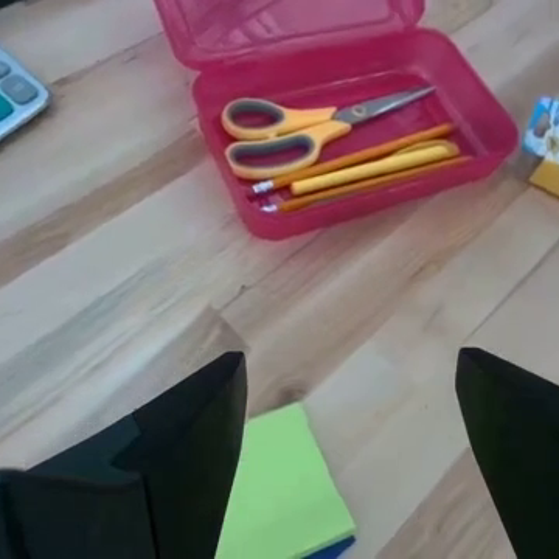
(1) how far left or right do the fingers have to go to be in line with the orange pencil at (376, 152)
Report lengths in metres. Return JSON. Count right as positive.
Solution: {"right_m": 0.045}
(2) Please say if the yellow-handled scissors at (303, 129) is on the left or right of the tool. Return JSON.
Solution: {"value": "left"}
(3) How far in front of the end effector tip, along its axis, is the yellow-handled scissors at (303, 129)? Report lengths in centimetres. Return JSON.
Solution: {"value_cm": 30.9}
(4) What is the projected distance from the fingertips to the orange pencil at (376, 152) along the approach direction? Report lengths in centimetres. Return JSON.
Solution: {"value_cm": 30.4}
